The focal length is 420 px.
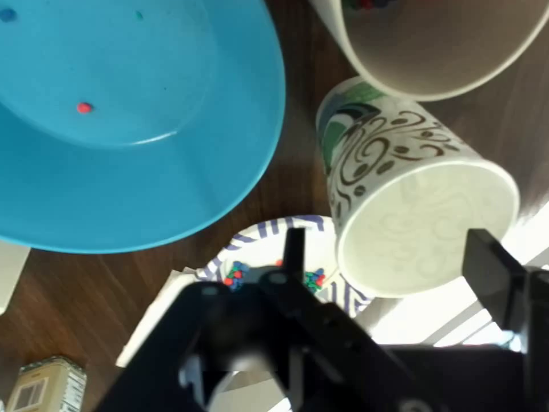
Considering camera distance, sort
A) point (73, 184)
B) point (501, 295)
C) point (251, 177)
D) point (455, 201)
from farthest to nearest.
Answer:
point (73, 184)
point (251, 177)
point (455, 201)
point (501, 295)

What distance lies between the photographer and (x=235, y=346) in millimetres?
116

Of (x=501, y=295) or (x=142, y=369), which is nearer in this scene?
(x=142, y=369)

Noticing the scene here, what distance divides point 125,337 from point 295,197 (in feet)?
0.699

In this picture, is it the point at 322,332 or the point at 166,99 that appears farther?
the point at 166,99

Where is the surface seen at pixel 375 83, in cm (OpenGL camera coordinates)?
(3.6, 4.4, -14.8)

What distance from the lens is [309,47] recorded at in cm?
24.0

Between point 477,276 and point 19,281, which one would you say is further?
point 19,281

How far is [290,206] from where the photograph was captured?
318 millimetres

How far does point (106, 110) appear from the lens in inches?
9.64

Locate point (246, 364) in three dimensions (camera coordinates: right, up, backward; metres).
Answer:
(-0.008, -0.045, -0.119)

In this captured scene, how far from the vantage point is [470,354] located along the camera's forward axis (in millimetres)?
90

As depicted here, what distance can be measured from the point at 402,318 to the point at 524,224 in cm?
16.3

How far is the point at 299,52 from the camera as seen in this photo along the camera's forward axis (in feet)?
0.790

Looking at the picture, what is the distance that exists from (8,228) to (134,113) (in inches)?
3.42

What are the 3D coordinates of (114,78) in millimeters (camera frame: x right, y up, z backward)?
(-85, 69, -234)

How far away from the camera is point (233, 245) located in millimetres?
284

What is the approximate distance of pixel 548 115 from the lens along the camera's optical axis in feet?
0.962

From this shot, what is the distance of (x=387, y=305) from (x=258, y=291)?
0.348 meters

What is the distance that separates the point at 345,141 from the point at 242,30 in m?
0.071

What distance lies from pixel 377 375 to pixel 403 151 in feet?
0.388

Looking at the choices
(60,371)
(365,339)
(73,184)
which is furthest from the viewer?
(60,371)

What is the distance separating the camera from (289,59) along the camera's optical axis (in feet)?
0.798
